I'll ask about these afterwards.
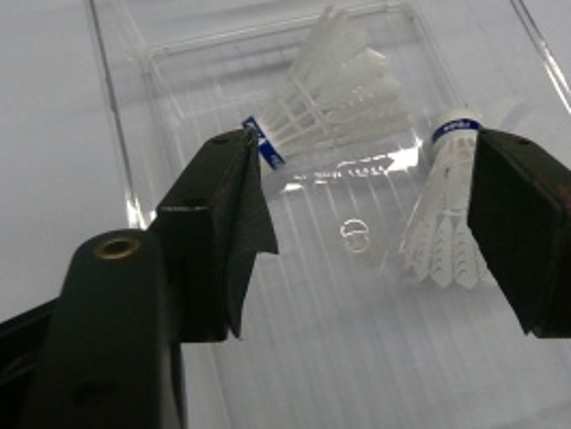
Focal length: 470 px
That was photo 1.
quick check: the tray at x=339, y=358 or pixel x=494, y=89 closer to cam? tray at x=339, y=358
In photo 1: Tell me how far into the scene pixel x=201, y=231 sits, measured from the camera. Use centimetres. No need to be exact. 8
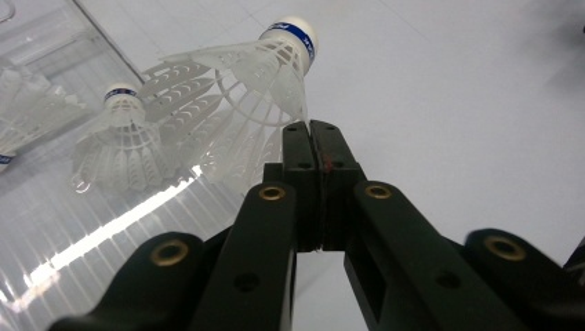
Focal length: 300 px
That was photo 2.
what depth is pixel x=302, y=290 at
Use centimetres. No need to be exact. 21
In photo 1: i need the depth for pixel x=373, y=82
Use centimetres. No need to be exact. 18
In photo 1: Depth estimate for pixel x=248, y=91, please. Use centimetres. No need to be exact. 24
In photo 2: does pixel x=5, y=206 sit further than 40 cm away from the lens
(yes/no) No
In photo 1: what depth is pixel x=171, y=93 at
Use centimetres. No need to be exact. 24
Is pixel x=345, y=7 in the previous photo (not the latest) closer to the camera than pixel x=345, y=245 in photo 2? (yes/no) No
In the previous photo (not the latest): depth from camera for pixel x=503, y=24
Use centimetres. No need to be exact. 25
